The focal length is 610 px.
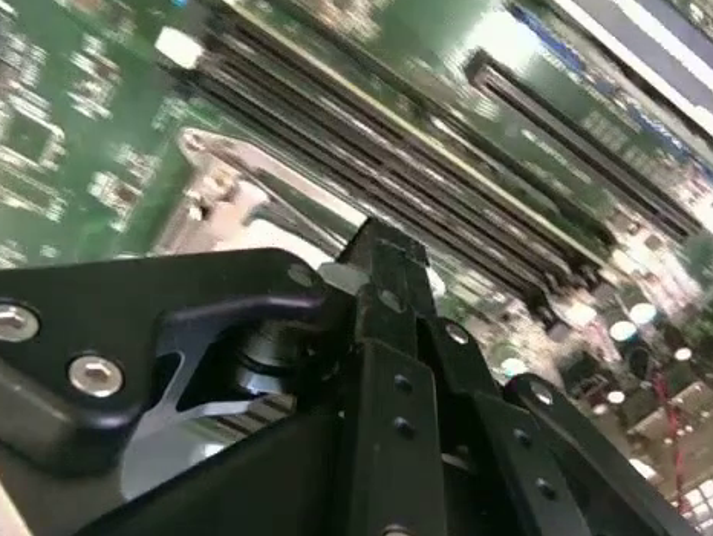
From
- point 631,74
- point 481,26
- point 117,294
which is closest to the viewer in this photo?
point 117,294

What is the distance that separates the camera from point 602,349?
0.23 meters

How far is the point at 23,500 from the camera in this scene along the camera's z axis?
64 mm

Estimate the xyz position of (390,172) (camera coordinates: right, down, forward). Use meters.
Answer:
(0.011, -0.031, 0.196)

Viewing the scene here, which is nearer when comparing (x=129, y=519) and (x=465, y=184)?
(x=129, y=519)

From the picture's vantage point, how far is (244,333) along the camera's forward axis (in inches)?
4.24

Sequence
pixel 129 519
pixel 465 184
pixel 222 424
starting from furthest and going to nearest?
pixel 222 424 → pixel 465 184 → pixel 129 519

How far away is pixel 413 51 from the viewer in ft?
0.58

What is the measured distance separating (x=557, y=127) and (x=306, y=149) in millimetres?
77

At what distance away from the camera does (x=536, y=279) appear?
21.5 centimetres

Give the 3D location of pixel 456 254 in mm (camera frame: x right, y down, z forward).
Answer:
(35, -4, 214)

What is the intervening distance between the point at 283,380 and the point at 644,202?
13.9 cm

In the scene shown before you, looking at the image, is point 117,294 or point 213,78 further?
point 213,78

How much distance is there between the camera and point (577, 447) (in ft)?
0.35

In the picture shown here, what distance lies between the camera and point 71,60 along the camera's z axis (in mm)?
181

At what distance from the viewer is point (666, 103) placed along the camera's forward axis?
0.12 metres

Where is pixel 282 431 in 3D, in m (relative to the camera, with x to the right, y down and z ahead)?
(-0.010, 0.023, 0.084)

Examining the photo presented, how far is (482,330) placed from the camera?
0.755ft

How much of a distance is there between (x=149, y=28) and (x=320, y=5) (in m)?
0.05

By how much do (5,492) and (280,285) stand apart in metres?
0.06

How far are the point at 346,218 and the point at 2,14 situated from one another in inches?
4.67

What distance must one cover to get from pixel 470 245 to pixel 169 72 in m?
0.11

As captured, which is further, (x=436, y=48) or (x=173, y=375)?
(x=436, y=48)
